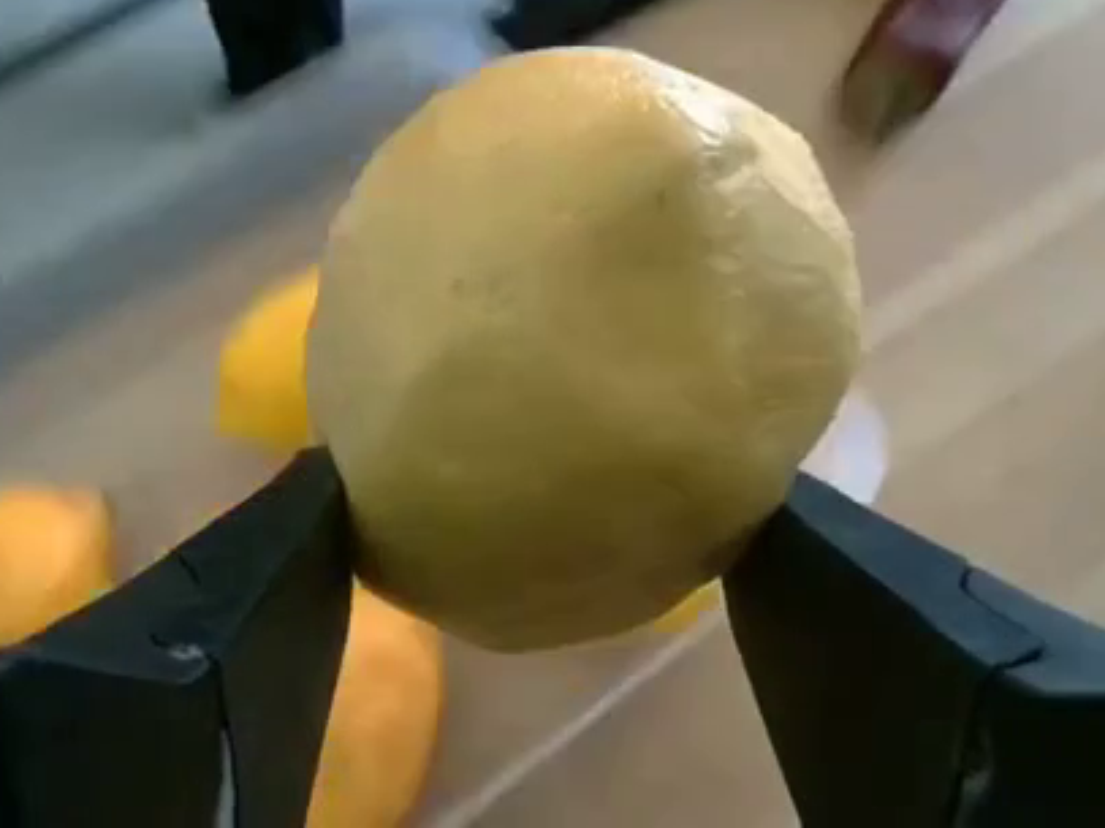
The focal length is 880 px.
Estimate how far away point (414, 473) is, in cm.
8.2
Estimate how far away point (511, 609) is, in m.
0.087
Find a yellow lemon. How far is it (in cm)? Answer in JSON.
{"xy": [582, 340], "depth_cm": 7.5}
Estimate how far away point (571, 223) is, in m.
0.074
